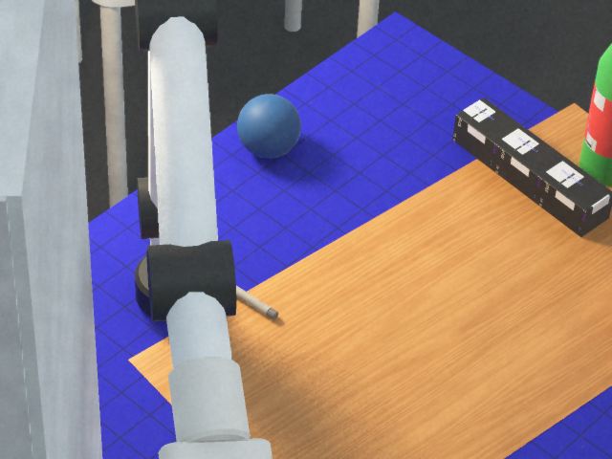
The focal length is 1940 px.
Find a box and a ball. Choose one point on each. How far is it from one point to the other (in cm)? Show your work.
Box: at (533, 166), depth ≈ 197.9 cm
Ball: at (269, 126), depth ≈ 198.0 cm
Gap across the image ≈ 27.3 cm
Depth gap = 198.0 - 197.9 = 0.1 cm
Straight-line distance = √(gap across the image² + depth gap²) = √(27.3² + 0.1²) = 27.3 cm
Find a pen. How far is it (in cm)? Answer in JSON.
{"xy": [256, 303], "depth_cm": 187.6}
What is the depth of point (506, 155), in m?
2.00
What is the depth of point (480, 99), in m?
2.05
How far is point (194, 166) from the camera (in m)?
1.46
